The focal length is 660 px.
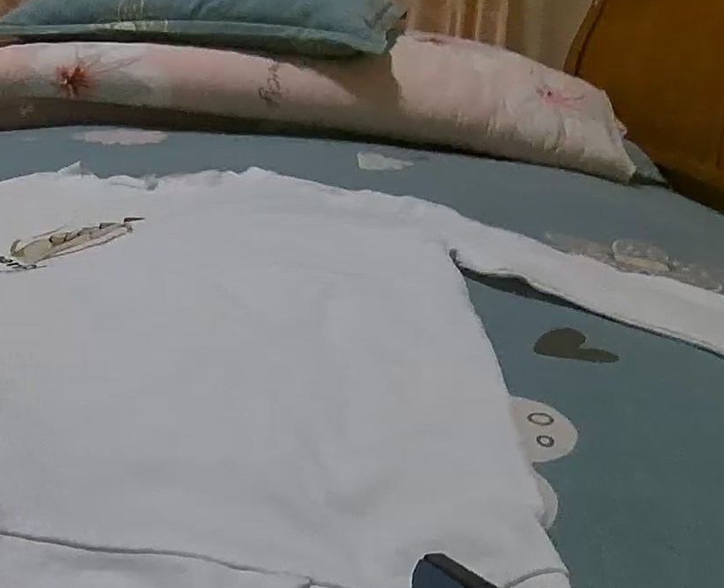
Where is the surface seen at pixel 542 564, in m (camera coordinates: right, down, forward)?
(0.050, 0.067, 0.158)

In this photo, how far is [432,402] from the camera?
0.765 feet

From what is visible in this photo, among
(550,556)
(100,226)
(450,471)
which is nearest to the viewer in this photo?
(550,556)

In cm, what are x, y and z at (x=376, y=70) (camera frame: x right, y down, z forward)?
(3.6, -34.9, 99.9)

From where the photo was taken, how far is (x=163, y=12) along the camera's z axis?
992 mm

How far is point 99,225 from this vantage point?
415mm

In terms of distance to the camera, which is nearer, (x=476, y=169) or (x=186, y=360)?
(x=186, y=360)

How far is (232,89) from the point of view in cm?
98.0

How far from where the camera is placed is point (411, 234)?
0.406 m

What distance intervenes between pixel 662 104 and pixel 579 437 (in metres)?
1.114

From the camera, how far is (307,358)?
253 millimetres

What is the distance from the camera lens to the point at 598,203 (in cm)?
76.9

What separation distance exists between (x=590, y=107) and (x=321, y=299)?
918 mm

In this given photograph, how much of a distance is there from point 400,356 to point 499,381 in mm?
41

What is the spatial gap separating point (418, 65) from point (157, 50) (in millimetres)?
414

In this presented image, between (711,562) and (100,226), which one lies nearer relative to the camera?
(711,562)

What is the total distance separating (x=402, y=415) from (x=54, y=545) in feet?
0.400

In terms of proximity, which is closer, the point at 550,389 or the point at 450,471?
the point at 450,471

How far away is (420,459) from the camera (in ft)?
0.656

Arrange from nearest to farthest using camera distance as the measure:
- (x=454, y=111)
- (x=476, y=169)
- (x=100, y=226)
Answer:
1. (x=100, y=226)
2. (x=476, y=169)
3. (x=454, y=111)

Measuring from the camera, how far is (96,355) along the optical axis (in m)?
0.238

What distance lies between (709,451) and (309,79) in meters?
0.870

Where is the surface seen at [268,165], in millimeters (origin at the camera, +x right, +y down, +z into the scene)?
(-97, -141, 710)
